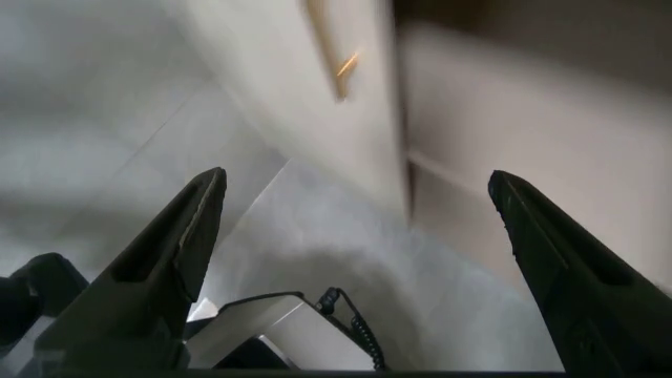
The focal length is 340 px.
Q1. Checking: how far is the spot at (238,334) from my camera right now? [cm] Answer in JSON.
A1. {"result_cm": 61}

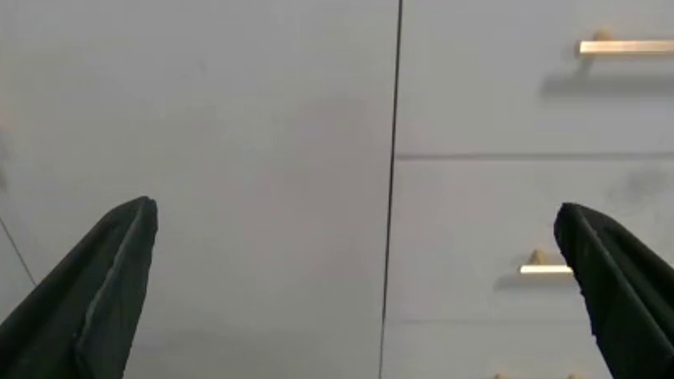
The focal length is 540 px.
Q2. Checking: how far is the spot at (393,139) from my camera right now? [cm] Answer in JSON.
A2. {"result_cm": 47}

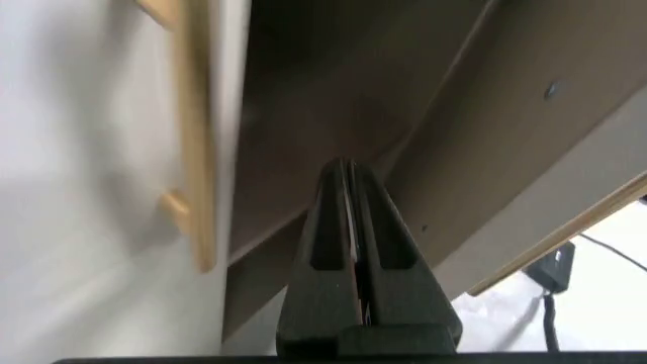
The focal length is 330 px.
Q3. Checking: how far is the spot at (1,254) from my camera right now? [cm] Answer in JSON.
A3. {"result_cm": 10}

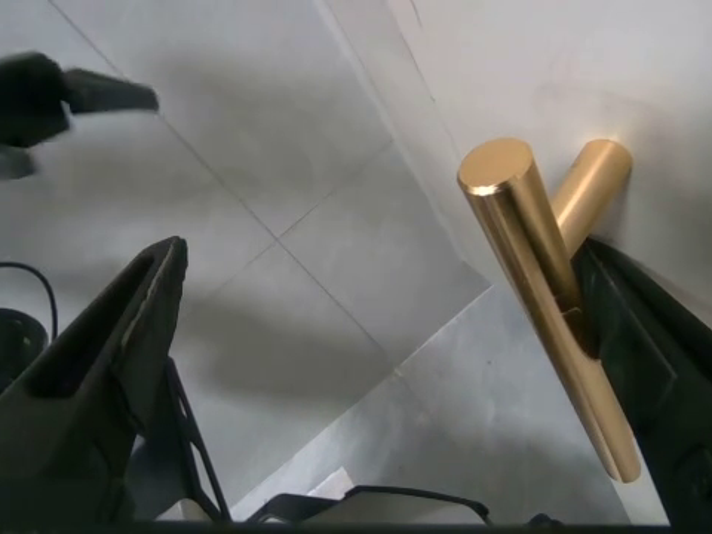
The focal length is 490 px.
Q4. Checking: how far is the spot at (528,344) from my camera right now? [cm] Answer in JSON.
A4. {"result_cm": 81}

